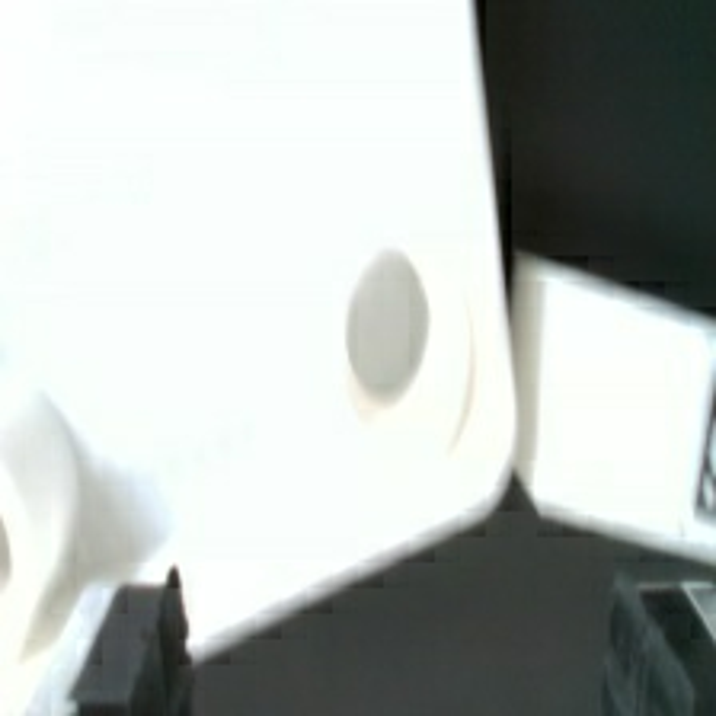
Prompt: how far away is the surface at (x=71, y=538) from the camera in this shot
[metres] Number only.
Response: 0.135

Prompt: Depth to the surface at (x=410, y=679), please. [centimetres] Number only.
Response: 15.7

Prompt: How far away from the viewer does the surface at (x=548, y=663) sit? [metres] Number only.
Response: 0.162

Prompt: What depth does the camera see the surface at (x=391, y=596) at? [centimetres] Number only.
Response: 15.4

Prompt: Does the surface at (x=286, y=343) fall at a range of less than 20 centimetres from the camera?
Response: Yes

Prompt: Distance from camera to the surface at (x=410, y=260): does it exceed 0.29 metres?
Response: No

